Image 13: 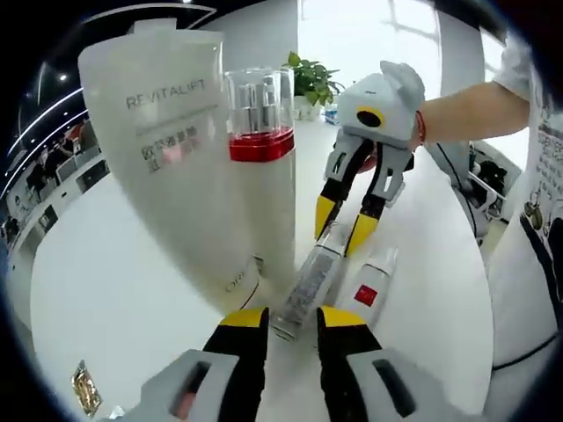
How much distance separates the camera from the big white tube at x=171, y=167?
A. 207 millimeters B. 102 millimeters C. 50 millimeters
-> C
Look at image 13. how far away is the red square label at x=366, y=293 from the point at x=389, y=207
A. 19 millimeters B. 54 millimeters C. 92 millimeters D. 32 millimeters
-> C
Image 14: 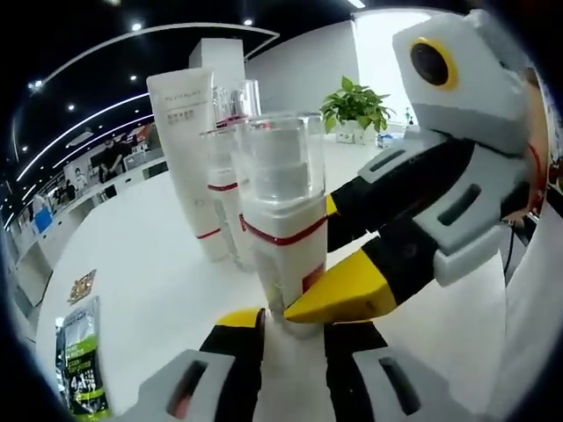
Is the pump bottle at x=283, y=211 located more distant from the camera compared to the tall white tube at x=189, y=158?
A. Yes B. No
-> B
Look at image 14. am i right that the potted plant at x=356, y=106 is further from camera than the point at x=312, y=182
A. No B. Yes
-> B
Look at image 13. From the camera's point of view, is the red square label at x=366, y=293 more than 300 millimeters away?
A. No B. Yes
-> A
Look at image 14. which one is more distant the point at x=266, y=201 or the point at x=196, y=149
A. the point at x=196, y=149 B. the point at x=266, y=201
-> A
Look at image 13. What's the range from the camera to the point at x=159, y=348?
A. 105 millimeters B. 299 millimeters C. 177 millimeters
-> A
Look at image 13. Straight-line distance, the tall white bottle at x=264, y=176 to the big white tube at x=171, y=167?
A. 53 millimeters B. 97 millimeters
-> A
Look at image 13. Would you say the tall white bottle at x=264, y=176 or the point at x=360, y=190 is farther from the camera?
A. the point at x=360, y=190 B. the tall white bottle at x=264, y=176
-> A
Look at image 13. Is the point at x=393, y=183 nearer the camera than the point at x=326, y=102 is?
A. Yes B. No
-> A
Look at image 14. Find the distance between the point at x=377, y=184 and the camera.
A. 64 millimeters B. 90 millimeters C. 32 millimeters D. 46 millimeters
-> B
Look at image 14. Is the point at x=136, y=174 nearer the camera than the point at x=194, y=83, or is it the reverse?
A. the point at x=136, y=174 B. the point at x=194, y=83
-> B
